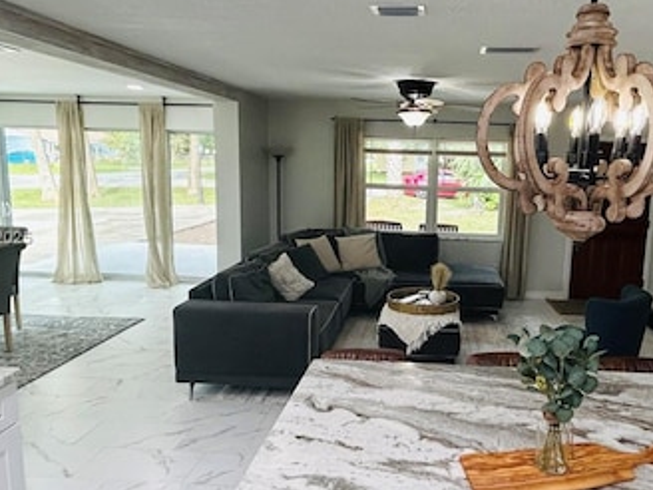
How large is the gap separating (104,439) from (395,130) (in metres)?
4.79

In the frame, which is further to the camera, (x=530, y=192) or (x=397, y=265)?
(x=397, y=265)

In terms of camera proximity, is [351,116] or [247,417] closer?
[247,417]

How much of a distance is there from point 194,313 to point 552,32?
3010 mm

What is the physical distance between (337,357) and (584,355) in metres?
1.29

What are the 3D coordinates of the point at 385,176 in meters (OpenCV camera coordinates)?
(0.87, -0.94, 7.00)

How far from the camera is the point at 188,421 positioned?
12.1 feet

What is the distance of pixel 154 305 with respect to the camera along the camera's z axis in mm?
6607

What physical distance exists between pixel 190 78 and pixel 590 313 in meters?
3.92

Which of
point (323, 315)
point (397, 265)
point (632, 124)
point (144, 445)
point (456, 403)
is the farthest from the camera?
point (397, 265)

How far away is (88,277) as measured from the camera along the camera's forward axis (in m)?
7.73

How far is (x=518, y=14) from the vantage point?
7.68 ft

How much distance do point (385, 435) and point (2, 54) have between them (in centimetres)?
463

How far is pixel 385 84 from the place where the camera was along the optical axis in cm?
500

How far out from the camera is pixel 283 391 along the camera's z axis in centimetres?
409

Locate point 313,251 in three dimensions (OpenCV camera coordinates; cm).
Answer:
(-8, 8, 592)

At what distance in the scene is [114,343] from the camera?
17.5ft

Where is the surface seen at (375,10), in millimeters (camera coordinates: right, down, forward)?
(258, -1133, 2474)

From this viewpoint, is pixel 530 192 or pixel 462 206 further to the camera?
pixel 462 206

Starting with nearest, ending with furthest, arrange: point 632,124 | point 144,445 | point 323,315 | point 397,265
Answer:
point 632,124, point 144,445, point 323,315, point 397,265

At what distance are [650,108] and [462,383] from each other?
1.40 m

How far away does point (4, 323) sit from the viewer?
16.9 feet

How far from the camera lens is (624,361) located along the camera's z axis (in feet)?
7.74
